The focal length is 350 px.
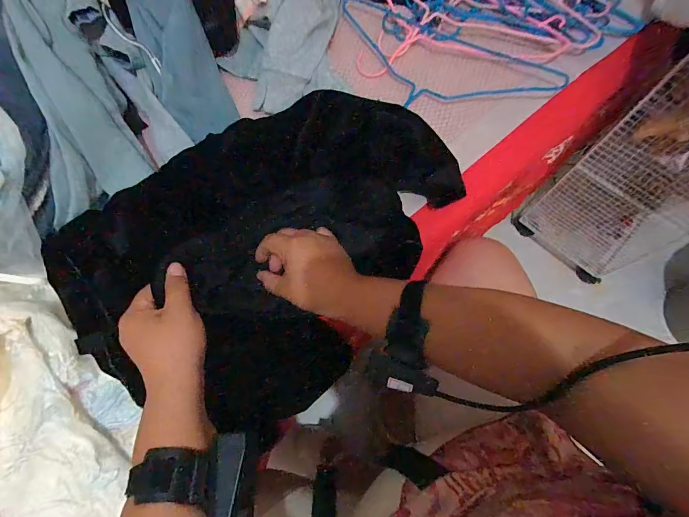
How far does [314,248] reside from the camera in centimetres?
37.1

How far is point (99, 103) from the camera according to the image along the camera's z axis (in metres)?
0.447

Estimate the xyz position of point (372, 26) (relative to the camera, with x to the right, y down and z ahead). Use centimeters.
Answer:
(4.5, -37.6, 57.3)

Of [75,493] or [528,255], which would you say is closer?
[75,493]

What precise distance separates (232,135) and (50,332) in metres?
0.311

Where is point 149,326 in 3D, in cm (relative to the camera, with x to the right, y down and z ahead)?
(-18.3, 6.4, 32.6)

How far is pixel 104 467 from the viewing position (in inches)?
14.23

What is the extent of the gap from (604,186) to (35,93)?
3.026ft

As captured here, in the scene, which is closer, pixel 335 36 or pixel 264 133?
pixel 264 133

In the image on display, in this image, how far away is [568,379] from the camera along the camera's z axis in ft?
0.929

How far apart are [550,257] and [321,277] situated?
825 millimetres

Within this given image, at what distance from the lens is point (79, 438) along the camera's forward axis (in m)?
0.360

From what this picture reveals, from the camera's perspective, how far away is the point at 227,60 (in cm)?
55.1

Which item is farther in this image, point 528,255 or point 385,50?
point 528,255

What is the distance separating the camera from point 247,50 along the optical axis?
0.553m

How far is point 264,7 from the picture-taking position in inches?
20.57

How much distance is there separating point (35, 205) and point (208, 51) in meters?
0.314

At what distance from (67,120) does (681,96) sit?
82.5cm

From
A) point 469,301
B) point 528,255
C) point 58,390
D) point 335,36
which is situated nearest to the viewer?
point 469,301

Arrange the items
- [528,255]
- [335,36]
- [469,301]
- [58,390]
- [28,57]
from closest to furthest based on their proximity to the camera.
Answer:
[469,301], [58,390], [28,57], [335,36], [528,255]

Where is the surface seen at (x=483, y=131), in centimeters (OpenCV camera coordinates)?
(19.8, -18.2, 51.2)

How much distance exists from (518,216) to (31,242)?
0.998 metres

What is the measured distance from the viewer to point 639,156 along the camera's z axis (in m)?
0.616
